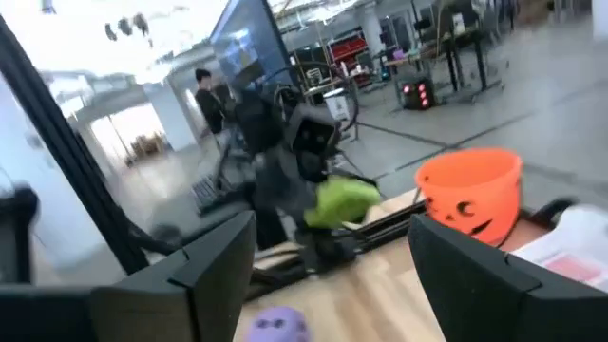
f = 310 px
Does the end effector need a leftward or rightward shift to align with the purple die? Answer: From what I can see, left.
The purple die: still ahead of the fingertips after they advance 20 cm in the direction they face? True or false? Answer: True
